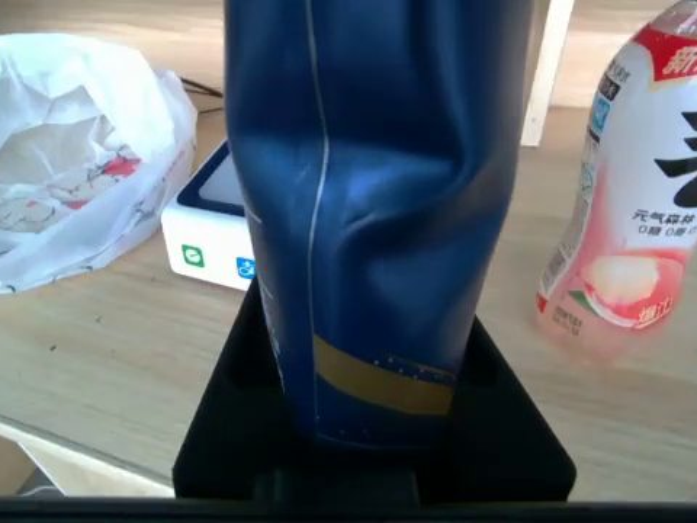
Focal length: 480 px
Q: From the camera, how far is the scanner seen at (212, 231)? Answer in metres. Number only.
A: 0.31
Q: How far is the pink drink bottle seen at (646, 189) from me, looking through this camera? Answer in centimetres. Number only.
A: 21
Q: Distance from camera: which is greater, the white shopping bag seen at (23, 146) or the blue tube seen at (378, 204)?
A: white shopping bag
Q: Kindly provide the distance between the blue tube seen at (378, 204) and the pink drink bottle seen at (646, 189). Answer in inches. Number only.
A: 8
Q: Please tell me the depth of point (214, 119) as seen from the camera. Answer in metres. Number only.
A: 0.59
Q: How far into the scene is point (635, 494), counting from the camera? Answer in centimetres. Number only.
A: 24
